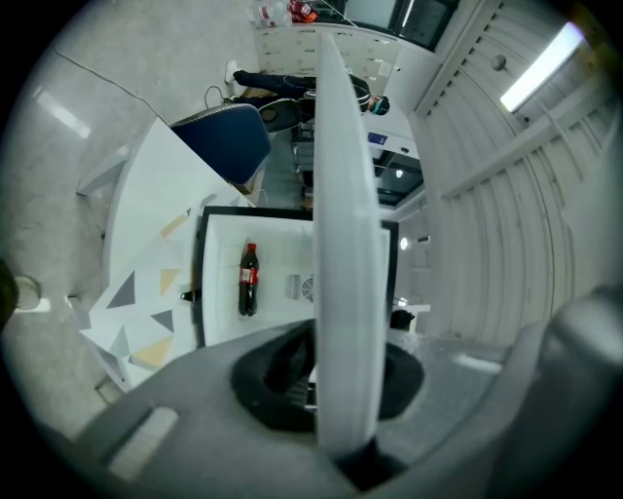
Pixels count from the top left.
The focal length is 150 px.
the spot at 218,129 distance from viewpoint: 0.39 m
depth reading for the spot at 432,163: 1.86 m
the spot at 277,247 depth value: 0.53 m
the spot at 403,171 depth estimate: 4.17 m
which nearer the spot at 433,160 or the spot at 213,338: the spot at 213,338
